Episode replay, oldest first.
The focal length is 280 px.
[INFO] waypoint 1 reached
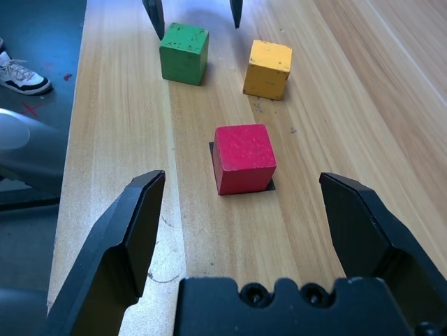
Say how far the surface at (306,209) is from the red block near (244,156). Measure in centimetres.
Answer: 7.4
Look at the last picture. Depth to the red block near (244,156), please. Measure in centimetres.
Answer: 20.2
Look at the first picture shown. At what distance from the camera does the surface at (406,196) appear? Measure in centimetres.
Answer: 24.3
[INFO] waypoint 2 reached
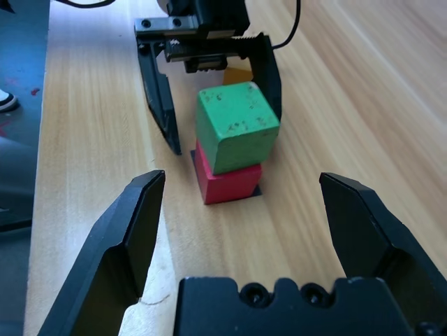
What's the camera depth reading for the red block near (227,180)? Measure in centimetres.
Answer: 19.2
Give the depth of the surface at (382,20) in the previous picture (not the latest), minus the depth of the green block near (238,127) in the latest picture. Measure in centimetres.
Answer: 22.8
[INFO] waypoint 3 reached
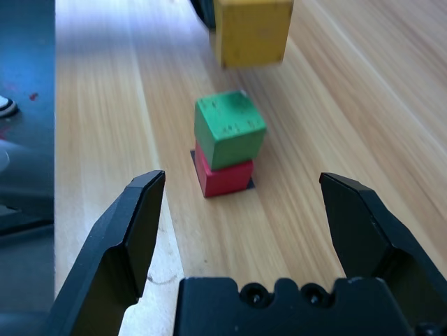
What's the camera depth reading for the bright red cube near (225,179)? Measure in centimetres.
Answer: 22.8
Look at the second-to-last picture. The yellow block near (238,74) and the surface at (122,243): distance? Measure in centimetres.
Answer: 21.5
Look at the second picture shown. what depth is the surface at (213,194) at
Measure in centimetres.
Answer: 20.4
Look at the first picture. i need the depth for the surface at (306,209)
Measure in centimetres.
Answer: 22.8
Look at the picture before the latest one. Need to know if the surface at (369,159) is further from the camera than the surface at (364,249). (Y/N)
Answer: Y.
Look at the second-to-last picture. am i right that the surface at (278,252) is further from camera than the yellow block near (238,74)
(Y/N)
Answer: N.
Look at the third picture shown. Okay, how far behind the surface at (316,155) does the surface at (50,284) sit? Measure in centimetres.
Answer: 57.5
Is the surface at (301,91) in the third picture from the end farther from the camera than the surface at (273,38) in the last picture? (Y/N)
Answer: Y.
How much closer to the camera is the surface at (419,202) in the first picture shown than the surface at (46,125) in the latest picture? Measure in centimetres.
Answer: 97.1
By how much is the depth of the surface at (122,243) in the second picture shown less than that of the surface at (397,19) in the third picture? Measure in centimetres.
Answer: 37.4
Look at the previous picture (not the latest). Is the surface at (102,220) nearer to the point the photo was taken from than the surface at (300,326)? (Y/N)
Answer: N.
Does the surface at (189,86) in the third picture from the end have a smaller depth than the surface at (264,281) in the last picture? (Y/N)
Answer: N.
